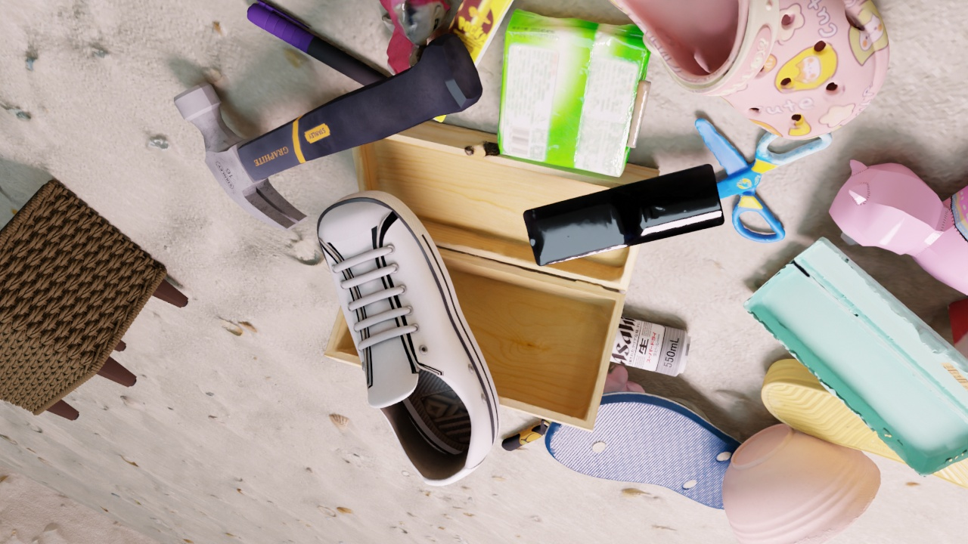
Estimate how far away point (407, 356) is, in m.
0.495
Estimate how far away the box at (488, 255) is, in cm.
60.4
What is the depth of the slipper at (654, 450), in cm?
73.1
